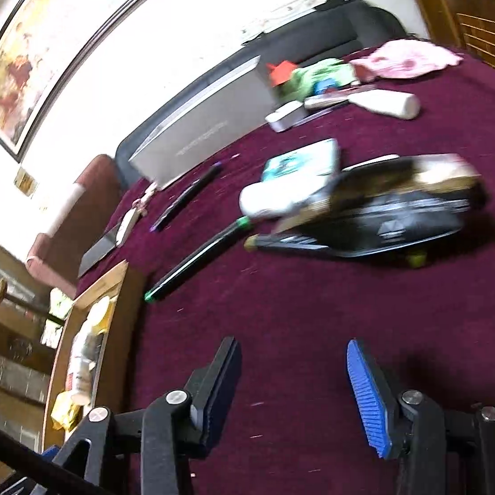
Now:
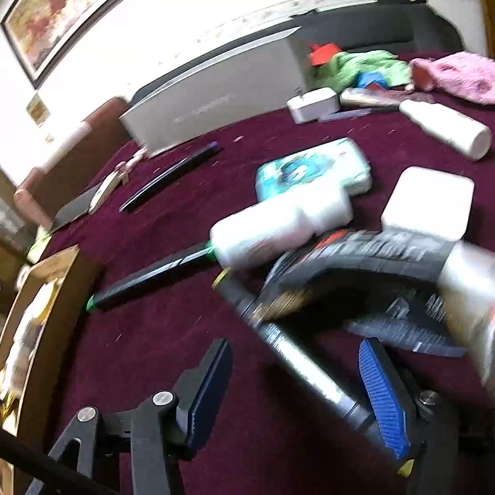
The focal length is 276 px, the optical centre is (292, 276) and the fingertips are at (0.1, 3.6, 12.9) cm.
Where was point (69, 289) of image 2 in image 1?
[125, 295]
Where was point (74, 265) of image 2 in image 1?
[126, 275]
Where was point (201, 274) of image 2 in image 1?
[239, 242]
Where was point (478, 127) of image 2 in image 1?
[406, 97]
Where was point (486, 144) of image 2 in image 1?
[413, 107]
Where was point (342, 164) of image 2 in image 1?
[319, 150]
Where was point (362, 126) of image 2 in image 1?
[326, 121]
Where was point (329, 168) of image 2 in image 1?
[311, 156]
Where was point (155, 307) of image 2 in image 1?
[207, 277]
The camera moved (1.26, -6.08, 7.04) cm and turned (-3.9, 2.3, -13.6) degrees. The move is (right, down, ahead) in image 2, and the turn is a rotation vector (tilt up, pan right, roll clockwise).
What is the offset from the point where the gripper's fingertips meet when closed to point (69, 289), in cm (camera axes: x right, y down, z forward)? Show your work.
In image 1: (125, 295)
Lens distortion: too large to triangulate
Depth by eye ≈ 20.6 cm
Right of the camera ≈ -22.1 cm
Down from the camera ≈ 1.3 cm
Offset = (right, down, depth) − fingertips = (-22.1, 1.3, 20.6) − (0.1, 3.6, 12.9) = (-22.2, -2.3, 7.7) cm
Would the fingertips close on that exact spot? no
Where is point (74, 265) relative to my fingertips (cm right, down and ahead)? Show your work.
In image 1: (126, 275)
Lens distortion: too large to triangulate
Depth by eye ≈ 21.3 cm
Right of the camera ≈ -22.0 cm
Down from the camera ≈ -1.1 cm
Offset = (right, down, depth) − fingertips = (-22.0, -1.1, 21.3) − (0.1, 3.6, 12.9) = (-22.1, -4.7, 8.4) cm
Would the fingertips close on that exact spot? no
